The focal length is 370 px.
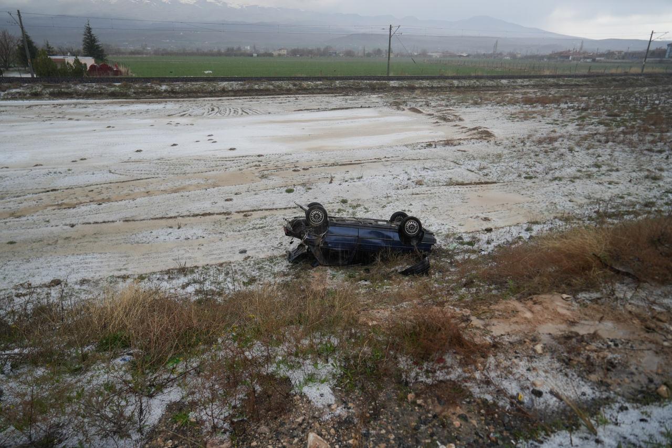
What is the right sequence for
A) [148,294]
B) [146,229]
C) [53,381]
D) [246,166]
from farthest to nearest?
[246,166], [146,229], [148,294], [53,381]

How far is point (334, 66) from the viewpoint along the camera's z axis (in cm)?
6544

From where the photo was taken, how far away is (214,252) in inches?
412

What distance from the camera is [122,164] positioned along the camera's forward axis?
16.7 metres

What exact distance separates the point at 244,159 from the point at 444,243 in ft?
36.4

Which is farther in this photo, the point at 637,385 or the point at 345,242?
the point at 345,242

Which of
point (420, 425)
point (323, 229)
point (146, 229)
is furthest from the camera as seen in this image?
point (146, 229)

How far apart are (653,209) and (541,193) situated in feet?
10.6

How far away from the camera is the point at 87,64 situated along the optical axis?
156 feet

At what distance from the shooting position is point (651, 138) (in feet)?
60.4

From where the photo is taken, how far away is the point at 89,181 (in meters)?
14.9

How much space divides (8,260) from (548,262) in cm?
1343

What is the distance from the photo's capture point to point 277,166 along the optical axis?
54.9 feet

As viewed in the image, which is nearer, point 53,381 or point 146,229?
point 53,381

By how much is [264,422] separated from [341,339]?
1.56 metres

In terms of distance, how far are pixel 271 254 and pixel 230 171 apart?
23.6ft

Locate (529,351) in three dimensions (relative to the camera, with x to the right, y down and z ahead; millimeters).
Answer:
(2485, 1634, 4688)

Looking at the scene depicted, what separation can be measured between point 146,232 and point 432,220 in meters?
9.13

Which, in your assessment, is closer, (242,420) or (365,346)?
(242,420)

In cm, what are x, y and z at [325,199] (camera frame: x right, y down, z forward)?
(-39, -88, 1340)

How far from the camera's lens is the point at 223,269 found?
31.2ft

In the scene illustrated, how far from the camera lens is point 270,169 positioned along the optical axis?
1642cm

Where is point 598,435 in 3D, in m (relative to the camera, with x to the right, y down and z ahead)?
(2.63, 2.12, 3.66)
